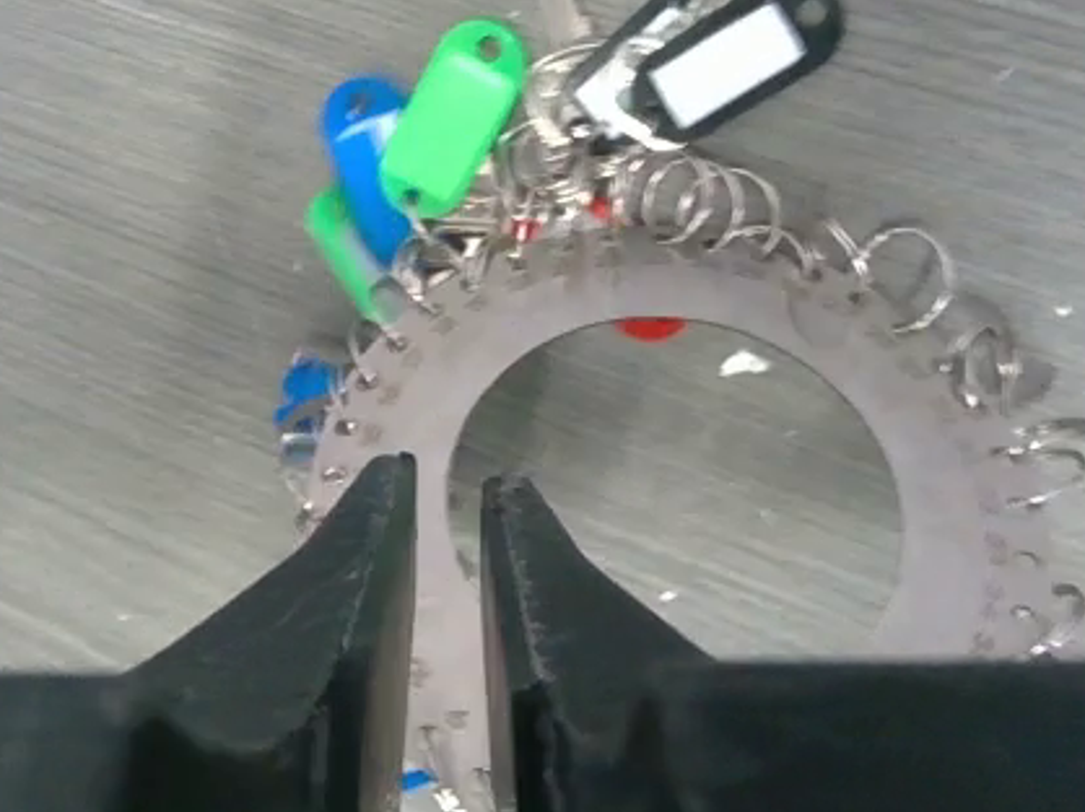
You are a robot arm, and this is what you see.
If a bug swapped left and right in a detector, which object would it wrongly call the left one, the blue-tagged key located at (x=362, y=107) or the silver key located at (x=567, y=24)? Answer in JSON.

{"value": "the silver key"}

For a grab at the centre of this view, which way should the robot correct to get the blue-tagged key located at (x=362, y=107), right or left? Answer in JSON.

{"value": "left"}

